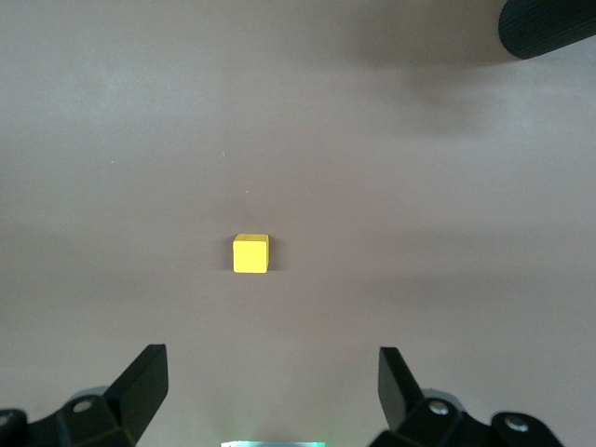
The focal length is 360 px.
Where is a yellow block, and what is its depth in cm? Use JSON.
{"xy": [250, 254], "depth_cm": 53.8}
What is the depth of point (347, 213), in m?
0.58
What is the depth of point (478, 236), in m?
0.59
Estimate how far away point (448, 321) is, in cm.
62.1
